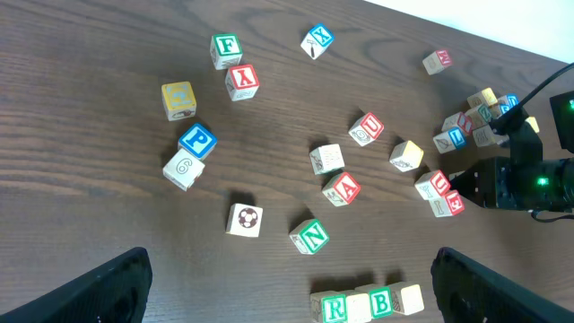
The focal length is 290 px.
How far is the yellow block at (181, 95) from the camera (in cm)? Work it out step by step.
Real size ≈ 3.0 cm
Edge pixels: (164, 99), (193, 94)
Apparent size = √((193 - 164)² + (99 - 94)²) = 29 px
Depth = focal length × real size / apparent size = 290 × 3.0 / 29 = 30.0 cm
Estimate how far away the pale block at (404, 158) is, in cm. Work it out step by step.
Real size ≈ 4.1 cm
Edge pixels: (397, 168), (416, 145)
Apparent size = √((416 - 397)² + (168 - 145)²) = 30 px
Depth = focal length × real size / apparent size = 290 × 4.1 / 30 = 39.6 cm
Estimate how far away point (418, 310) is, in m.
0.349
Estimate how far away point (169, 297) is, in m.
0.287
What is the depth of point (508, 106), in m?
0.528
